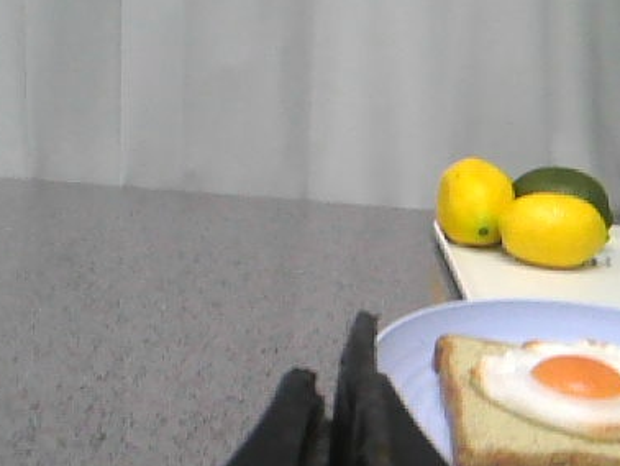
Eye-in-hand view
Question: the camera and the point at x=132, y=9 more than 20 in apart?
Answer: yes

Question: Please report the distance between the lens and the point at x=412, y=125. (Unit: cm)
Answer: roughly 78.0 cm

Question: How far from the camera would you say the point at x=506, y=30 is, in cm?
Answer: roughly 74.9 cm

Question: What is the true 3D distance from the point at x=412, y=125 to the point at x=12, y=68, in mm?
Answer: roughly 382 mm

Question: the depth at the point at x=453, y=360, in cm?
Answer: roughly 38.5 cm

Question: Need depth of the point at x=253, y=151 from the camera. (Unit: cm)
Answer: roughly 79.3 cm

